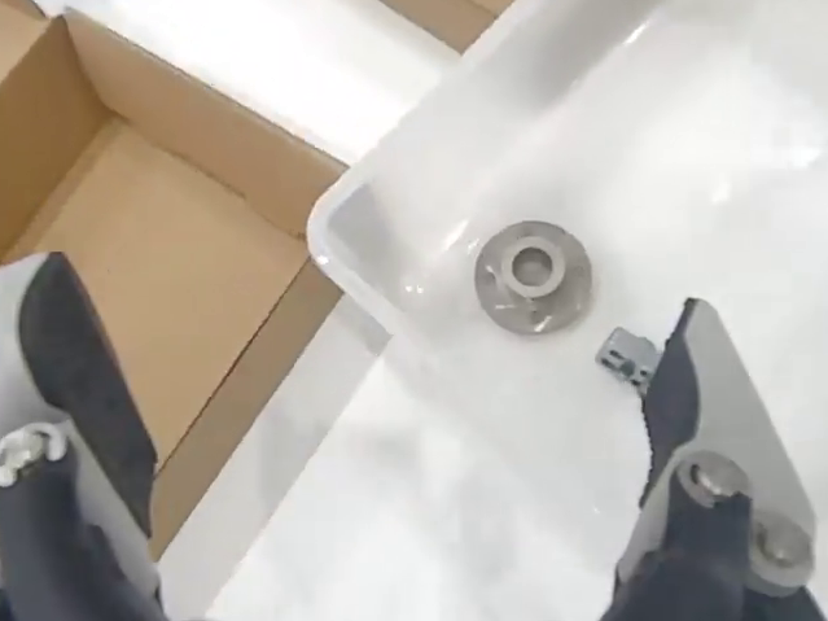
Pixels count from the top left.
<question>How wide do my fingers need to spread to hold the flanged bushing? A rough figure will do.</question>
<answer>Roughly 2 inches.</answer>
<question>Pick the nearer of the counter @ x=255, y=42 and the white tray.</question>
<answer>The white tray.</answer>
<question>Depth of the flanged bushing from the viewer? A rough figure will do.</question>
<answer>Roughly 12 inches.</answer>
